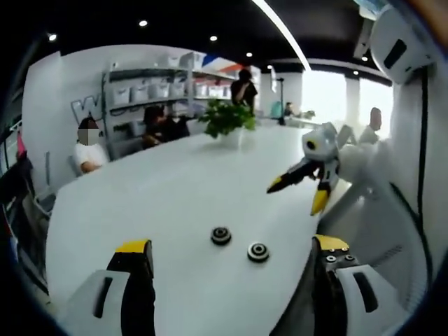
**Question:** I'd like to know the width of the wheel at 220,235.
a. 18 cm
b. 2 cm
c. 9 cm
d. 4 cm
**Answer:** d.

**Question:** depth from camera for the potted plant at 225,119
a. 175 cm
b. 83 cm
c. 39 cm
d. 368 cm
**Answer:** b.

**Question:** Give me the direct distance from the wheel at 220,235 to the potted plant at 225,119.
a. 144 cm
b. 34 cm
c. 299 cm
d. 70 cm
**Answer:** d.

